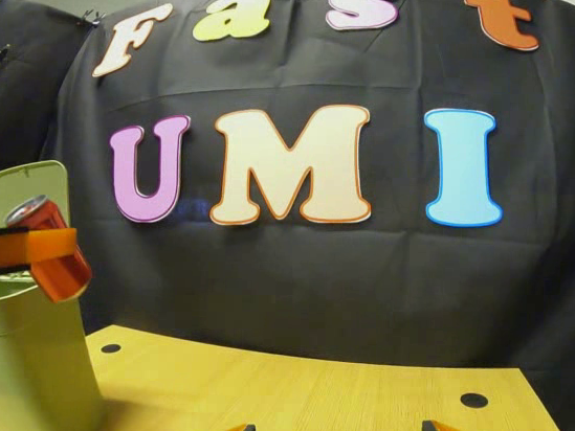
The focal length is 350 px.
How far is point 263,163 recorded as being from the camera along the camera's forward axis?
0.740 m

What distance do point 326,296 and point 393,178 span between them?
305mm

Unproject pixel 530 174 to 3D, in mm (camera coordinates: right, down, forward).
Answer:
(486, -133, 587)

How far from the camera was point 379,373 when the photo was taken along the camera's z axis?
580 mm

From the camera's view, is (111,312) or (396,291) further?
(111,312)

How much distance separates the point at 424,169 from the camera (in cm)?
64.5

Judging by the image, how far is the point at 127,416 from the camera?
0.426 m

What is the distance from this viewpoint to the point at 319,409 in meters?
0.464

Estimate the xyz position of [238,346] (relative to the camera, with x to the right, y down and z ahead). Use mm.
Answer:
(-123, 343, 756)

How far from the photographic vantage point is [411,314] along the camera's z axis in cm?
63.2

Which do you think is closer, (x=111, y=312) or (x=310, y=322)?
(x=310, y=322)

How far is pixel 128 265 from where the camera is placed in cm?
85.3

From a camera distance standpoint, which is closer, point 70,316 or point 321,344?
point 70,316

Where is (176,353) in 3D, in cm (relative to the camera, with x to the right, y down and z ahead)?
(-26.6, 33.9, 70.7)

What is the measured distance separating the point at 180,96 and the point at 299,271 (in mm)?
593

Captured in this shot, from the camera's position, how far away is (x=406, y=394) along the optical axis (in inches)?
19.31

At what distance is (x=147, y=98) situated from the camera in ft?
2.817

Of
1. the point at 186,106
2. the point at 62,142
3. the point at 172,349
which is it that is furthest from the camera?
the point at 62,142

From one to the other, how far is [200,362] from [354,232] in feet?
1.469

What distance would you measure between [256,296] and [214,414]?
327mm

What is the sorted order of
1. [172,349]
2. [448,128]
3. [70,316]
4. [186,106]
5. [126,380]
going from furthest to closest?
[186,106] > [172,349] > [448,128] > [126,380] > [70,316]

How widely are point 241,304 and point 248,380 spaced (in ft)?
0.702

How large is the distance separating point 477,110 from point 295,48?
1.476ft
